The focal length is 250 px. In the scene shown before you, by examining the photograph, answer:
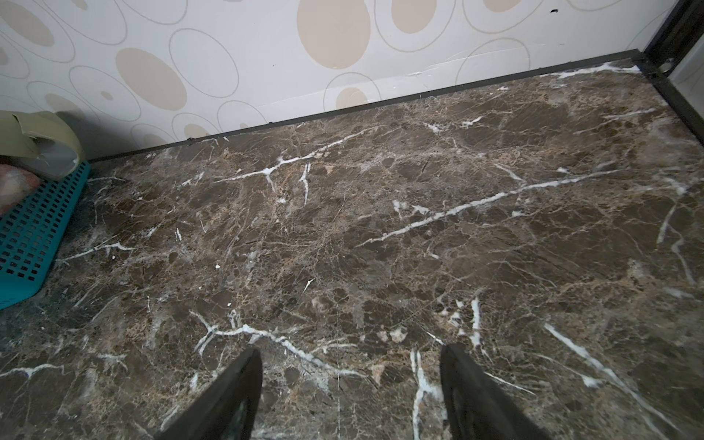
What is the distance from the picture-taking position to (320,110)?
0.451m

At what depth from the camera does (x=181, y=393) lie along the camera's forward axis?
0.853ft

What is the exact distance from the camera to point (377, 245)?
0.923 feet

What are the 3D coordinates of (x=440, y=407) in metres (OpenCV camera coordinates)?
(0.072, 0.145, 0.201)

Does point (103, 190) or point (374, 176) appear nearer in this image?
point (374, 176)

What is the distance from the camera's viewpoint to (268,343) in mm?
261

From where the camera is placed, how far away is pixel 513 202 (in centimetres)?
26.3

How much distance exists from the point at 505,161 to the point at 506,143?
27 mm

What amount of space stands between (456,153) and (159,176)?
0.509 meters

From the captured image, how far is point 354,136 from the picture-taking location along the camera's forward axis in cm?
37.3

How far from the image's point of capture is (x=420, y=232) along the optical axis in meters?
0.275

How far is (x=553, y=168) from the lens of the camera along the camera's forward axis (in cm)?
26.9

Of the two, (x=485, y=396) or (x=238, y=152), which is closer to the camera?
(x=485, y=396)

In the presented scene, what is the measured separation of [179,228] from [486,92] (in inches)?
19.30

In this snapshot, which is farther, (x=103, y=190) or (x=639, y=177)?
(x=103, y=190)

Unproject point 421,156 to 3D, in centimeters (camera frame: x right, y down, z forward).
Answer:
(9.2, -7.6, 32.4)

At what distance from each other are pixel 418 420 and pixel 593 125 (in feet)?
1.133
